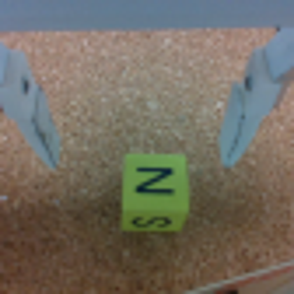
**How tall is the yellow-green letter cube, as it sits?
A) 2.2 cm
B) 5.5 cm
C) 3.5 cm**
C

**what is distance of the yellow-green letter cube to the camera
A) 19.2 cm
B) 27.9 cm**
A

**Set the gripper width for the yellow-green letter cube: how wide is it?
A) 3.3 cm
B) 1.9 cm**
A

